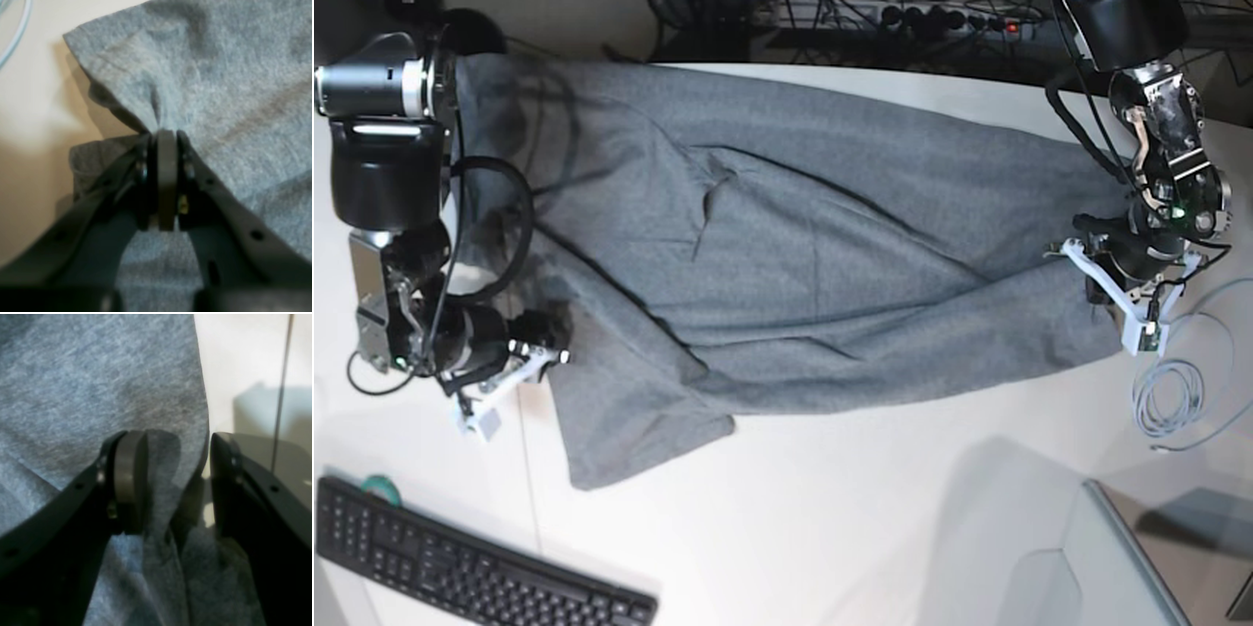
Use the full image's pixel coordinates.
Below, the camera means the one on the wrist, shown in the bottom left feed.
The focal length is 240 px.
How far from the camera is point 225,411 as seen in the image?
9.6cm

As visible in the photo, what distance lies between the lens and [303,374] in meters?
0.079

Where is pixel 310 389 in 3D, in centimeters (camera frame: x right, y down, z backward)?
(5.5, -2.9, -8.0)

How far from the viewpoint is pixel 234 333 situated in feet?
0.278

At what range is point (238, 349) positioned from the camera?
0.086 meters

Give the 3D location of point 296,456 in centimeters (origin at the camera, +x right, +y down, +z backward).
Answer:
(5.6, -0.5, -8.9)

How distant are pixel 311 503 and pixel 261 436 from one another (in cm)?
3.5

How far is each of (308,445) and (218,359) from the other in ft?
0.158

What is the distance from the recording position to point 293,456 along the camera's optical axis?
9.0 cm

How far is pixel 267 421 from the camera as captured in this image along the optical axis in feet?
0.294

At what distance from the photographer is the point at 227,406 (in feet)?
0.311

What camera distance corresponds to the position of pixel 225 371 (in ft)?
0.297

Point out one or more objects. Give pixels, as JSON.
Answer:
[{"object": "t-shirt", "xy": [49, 400]}]

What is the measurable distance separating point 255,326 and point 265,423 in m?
0.035
